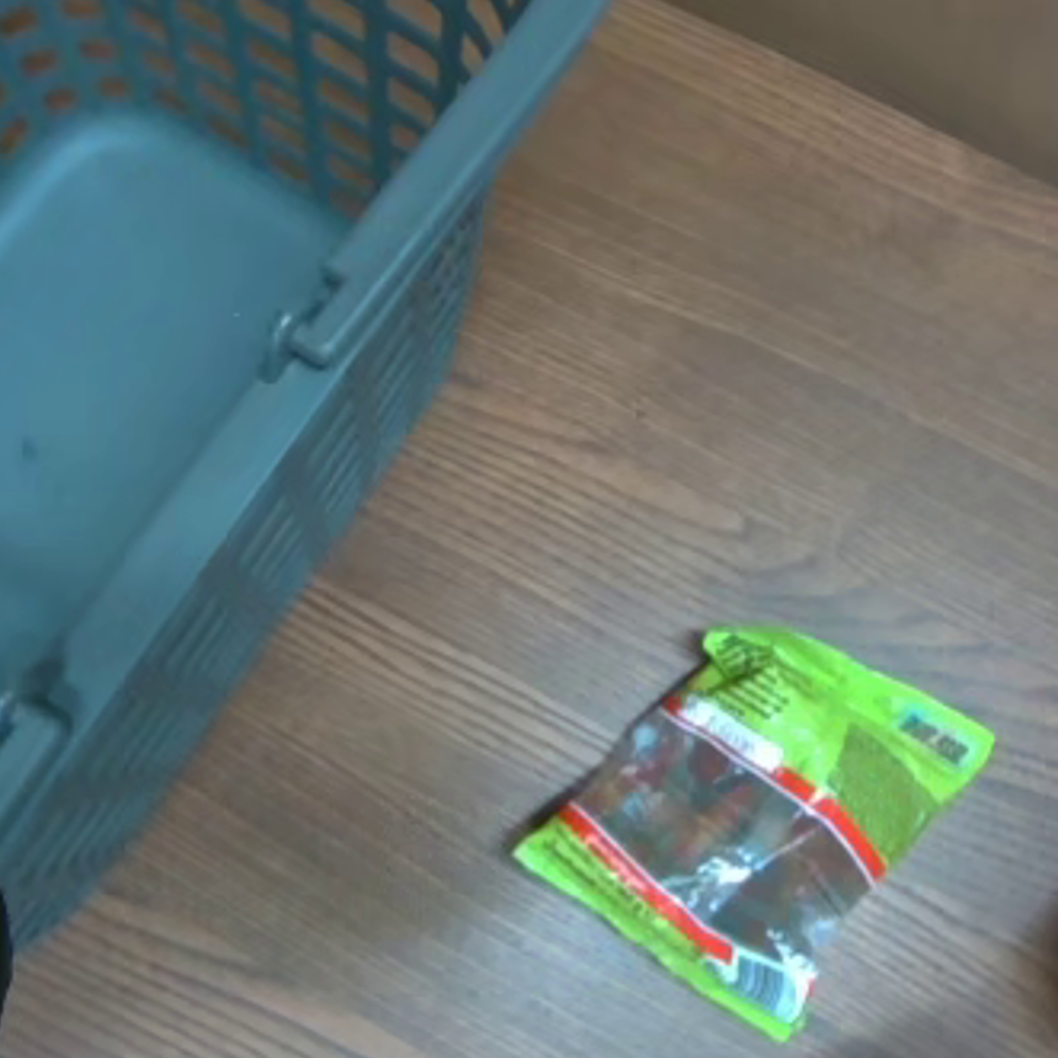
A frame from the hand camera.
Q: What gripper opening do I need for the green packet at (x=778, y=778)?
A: ~0.120m.
